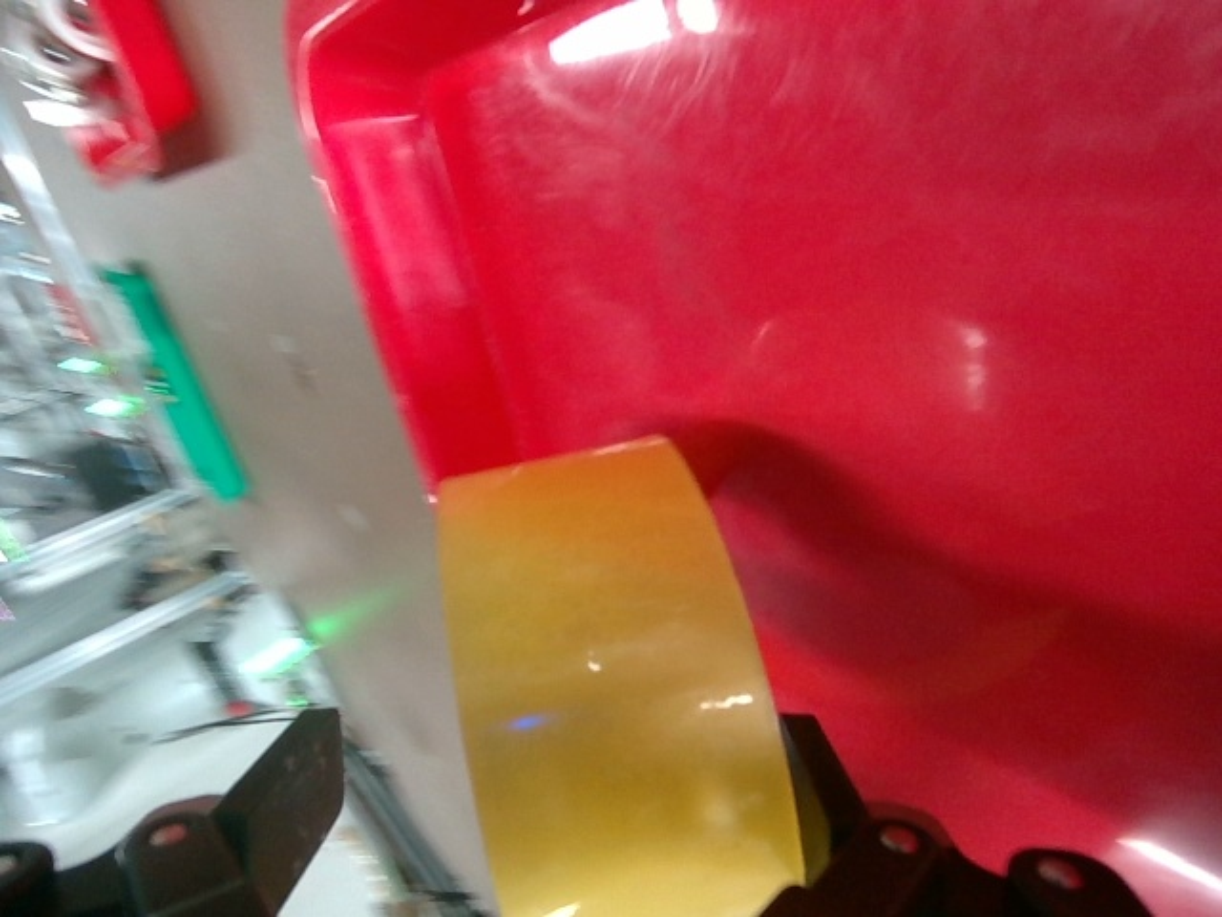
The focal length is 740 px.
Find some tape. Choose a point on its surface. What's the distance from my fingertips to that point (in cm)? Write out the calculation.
Where the fingertips would meet: at (567, 730), depth ≈ 16.4 cm
Tape: at (592, 652), depth ≈ 11.9 cm
Forward = object depth − fingertip depth = 11.9 − 16.4 = -4.5 cm
Right of the fingertips ≈ 0.7 cm
Down from the fingertips ≈ -2.9 cm
Straight-line distance = √(forward² + right² + down²) = √((-4.5)² + 0.7² + (-2.9)²) = 5.4 cm
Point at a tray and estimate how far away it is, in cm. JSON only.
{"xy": [917, 287], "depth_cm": 11.9}
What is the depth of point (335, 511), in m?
0.552
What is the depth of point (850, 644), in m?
0.169
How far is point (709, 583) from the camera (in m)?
0.124
